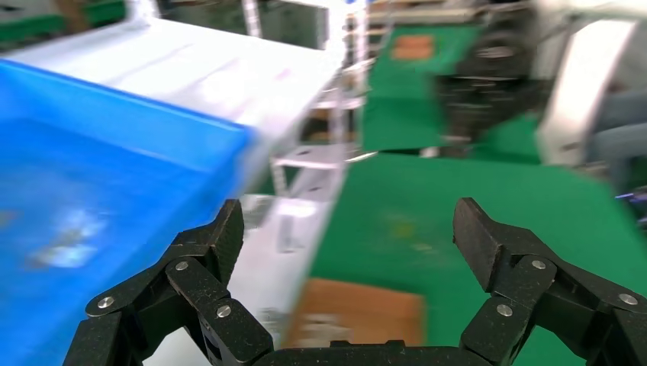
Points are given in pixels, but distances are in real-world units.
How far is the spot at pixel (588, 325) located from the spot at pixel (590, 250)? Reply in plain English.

The Euclidean distance from the spot at pixel (588, 325) to the spot at pixel (590, 250) measures 63.6 cm.

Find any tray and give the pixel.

(91, 221)

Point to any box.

(367, 313)

